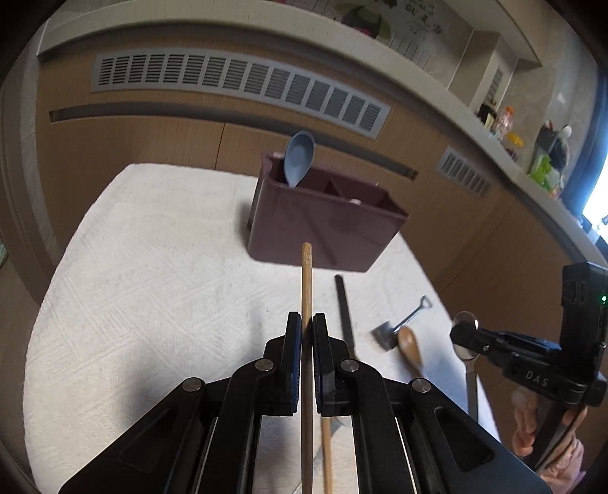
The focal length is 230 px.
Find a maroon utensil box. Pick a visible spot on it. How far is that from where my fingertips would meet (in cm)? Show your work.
Where the fingertips would meet: at (304, 317), depth ~ 13.1 cm
Maroon utensil box: at (349, 234), depth ~ 27.0 cm
Ahead = object depth - fingertip depth = 27.0 - 13.1 = 13.9 cm
Right of the fingertips ~ 5.3 cm
Down from the fingertips ~ -6.1 cm
Total distance = sqrt(ahead**2 + right**2 + down**2) = sqrt(13.9**2 + 5.3**2 + (-6.1)**2) = 16.1 cm
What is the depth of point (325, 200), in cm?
22.9
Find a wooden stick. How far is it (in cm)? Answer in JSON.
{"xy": [307, 249], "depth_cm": 15.0}
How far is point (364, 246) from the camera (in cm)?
29.1
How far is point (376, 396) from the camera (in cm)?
6.2
